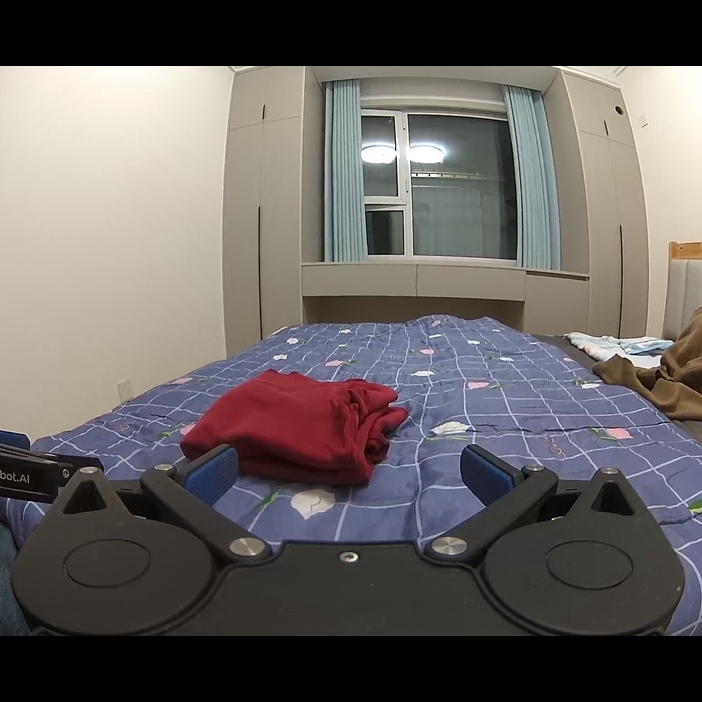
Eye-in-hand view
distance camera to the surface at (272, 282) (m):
2.1
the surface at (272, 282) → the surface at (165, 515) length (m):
2.2
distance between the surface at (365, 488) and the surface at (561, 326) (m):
2.1
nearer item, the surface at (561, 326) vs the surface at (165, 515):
surface at (165, 515)
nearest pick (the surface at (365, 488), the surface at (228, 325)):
surface at (365, 488)
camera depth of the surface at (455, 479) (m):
0.3
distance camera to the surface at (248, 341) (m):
2.2
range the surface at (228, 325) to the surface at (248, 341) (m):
0.2
